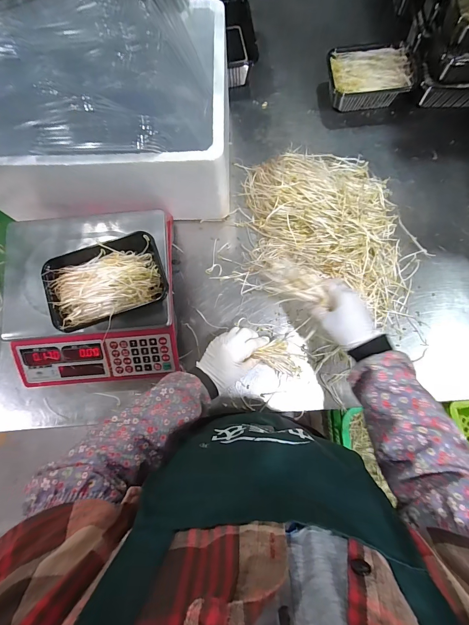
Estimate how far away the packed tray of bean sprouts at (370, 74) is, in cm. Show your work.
Endpoints: (328, 78), (415, 78)
True size ≈ 19.5 cm
Size in pixels = 415 - 328 = 87 px
Focal length ≈ 300 px
Depth = focal length * true size / size in pixels = 300 * 19.5 / 87 = 67.2 cm
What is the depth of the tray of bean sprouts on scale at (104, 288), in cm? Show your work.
Endpoints: (46, 299), (162, 262)
True size ≈ 19.7 cm
Size in pixels = sqrt((162 - 46)^2 + (299 - 262)^2) = 122 px
Depth = focal length * true size / size in pixels = 300 * 19.7 / 122 = 48.4 cm
